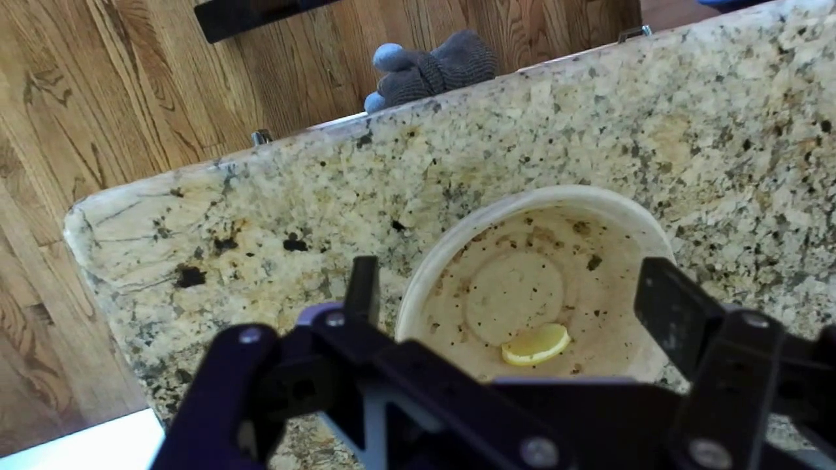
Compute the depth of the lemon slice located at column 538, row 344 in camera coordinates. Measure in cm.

Looks like 38.0 cm.

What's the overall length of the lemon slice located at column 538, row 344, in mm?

I'd put the lemon slice located at column 538, row 344 at 55 mm.

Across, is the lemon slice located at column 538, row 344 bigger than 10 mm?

yes

